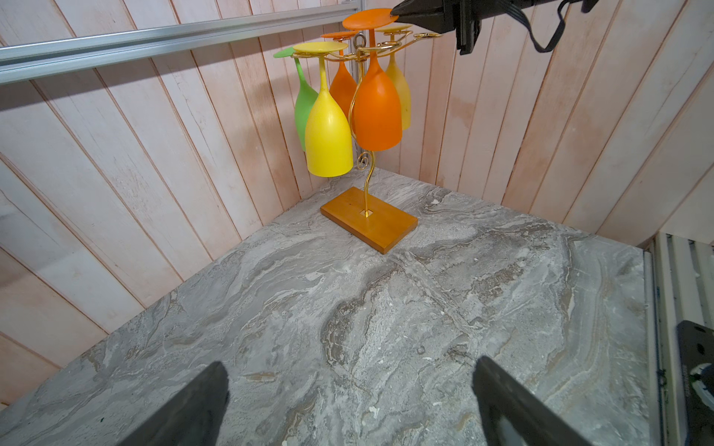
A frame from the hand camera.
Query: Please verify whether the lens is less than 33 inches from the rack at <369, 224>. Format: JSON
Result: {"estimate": true}
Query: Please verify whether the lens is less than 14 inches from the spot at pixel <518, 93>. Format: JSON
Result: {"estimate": false}
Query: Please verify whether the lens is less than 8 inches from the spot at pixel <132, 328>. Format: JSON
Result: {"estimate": false}
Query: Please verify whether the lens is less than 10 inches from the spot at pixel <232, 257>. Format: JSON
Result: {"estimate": false}
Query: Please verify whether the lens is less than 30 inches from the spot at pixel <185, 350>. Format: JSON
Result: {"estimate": true}
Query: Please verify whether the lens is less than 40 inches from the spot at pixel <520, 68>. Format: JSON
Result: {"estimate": true}
